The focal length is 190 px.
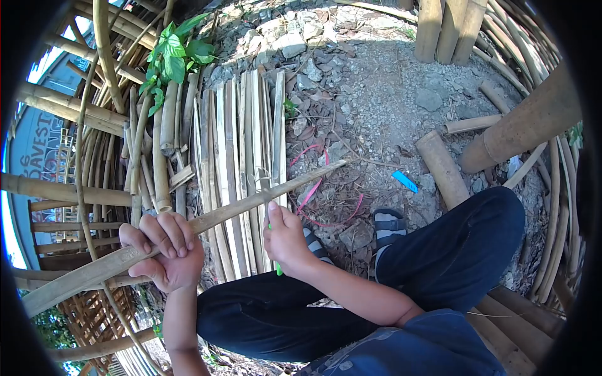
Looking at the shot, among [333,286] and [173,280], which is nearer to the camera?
[173,280]

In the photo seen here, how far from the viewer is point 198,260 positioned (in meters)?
0.206

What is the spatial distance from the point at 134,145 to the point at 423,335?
4.123ft

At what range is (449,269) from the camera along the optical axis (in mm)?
239

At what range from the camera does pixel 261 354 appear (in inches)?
11.03

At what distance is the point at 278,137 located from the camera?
67.0cm

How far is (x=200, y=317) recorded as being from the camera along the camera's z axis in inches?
9.90

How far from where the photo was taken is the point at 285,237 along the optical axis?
0.274m

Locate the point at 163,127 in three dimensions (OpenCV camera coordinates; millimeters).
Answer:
(-633, -308, 710)

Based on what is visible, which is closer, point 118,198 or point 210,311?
point 210,311

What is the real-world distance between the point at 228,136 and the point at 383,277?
0.714 meters

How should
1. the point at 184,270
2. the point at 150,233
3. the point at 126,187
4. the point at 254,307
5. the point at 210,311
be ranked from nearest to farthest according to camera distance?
the point at 150,233
the point at 184,270
the point at 210,311
the point at 254,307
the point at 126,187

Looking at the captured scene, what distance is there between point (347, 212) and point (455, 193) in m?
0.358

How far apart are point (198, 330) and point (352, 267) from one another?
49.6 cm

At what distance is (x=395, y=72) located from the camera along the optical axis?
1.898 feet

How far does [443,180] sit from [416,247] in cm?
23.8

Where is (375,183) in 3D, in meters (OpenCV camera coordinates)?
(0.250, -0.030, 0.592)

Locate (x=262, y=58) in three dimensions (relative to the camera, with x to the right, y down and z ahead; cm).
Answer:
(-17.1, -65.0, 76.3)

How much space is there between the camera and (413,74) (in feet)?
1.801

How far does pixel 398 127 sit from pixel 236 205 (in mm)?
583

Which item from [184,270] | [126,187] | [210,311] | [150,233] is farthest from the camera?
[126,187]

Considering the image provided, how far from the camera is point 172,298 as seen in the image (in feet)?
0.673
